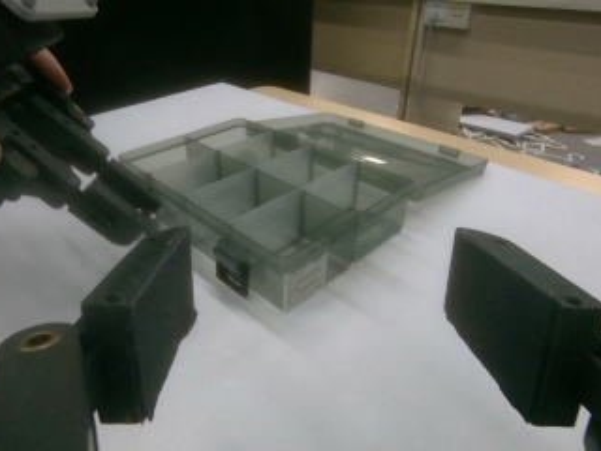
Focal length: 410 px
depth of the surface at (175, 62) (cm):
105.4
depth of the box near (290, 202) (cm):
27.2
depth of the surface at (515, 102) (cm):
153.5
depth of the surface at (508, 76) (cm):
150.7
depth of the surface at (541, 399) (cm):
8.0
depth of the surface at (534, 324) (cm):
8.1
